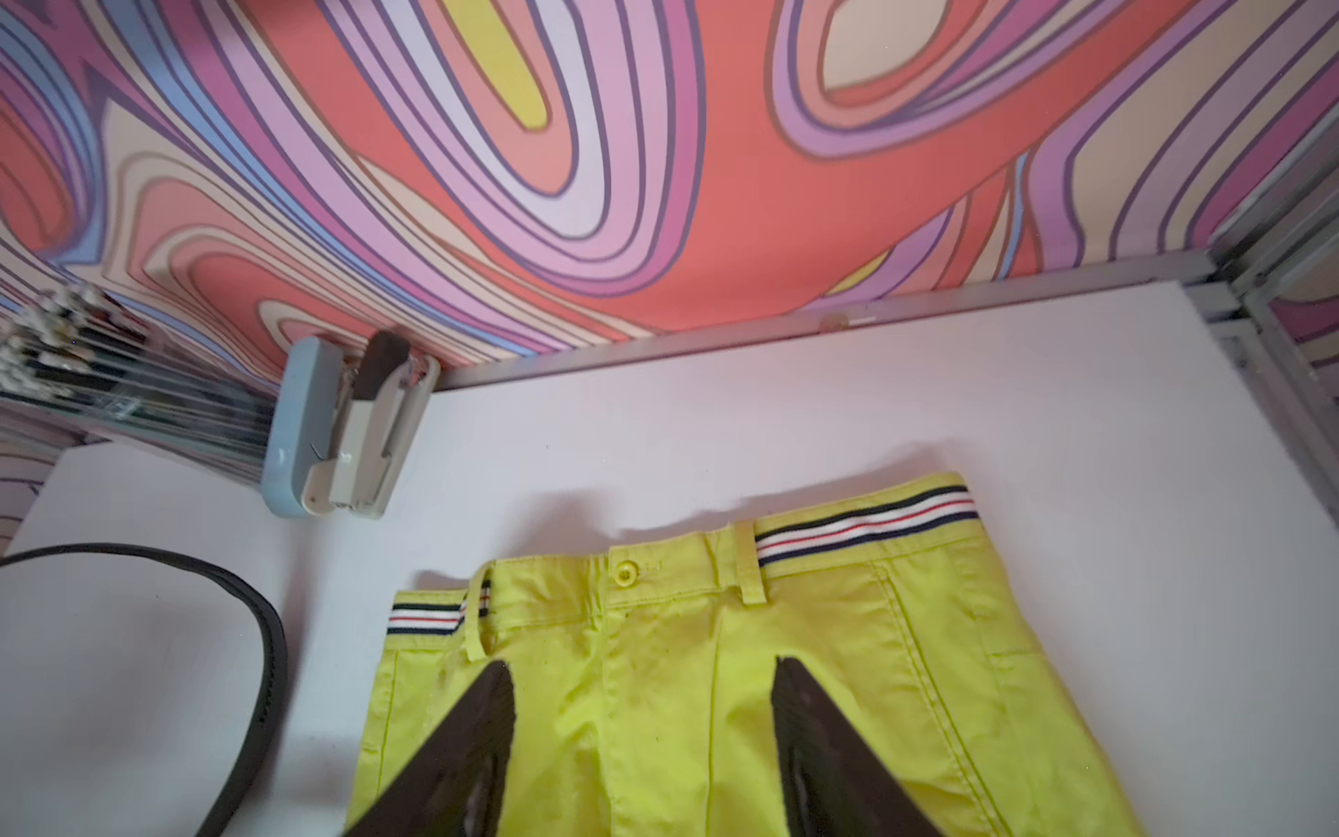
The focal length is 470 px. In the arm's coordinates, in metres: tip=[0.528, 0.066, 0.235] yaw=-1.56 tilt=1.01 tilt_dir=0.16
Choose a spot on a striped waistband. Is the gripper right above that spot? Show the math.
Striped waistband: at (909, 518)
Spot straight below the gripper: (734, 700)
Offset right in the image ~ 0.113 m
Offset up in the image ~ 0.090 m
Image right, in the arm's axes = (cos(yaw), sin(yaw)) = (cos(-1.56), sin(-1.56)) = (0.011, -1.000)
Image up, in the arm's axes = (-sin(yaw), cos(yaw)) = (1.000, 0.011)
Move = offset right * image right + offset up * image up = 0.113 * (0.011, -1.000) + 0.090 * (1.000, 0.011) = (0.091, -0.112) m
Target = tip + move = (0.528, 0.066) + (0.091, -0.112) = (0.619, -0.046) m
Distance to move = sqrt(0.091**2 + (-0.112)**2) = 0.144 m
Lined up (within 0.02 m)? 0.144 >= 0.02, so no
